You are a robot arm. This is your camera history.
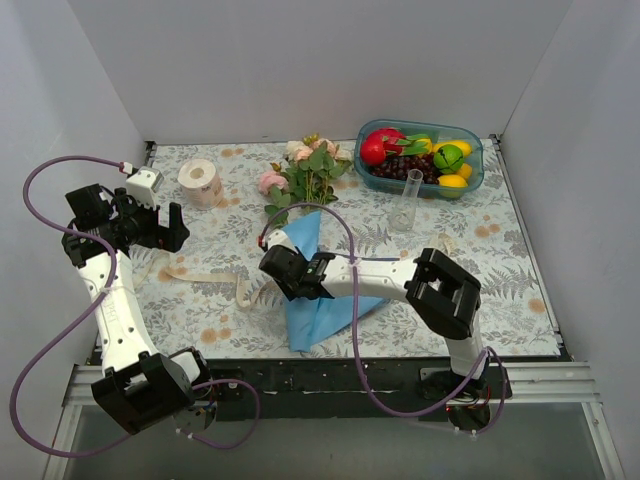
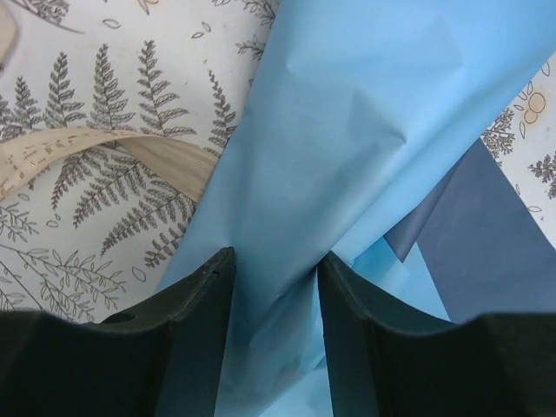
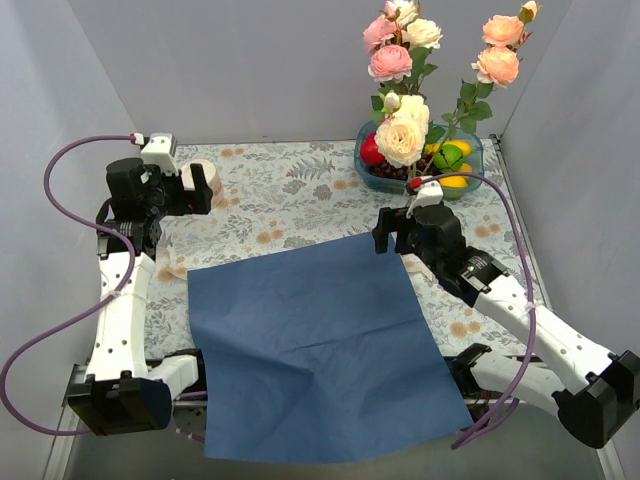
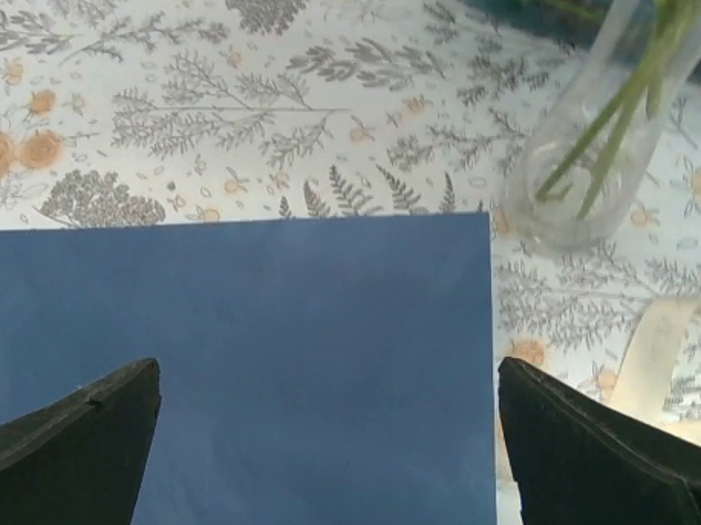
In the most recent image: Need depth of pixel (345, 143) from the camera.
Depth: 39 centimeters.
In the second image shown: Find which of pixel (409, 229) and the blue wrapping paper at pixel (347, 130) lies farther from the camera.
That would be pixel (409, 229).
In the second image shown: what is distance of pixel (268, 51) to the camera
Roughly 14 centimeters from the viewpoint.
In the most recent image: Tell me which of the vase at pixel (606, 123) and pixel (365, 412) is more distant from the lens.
Pixel (365, 412) is deeper.
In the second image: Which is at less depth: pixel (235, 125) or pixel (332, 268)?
The closer one is pixel (332, 268).
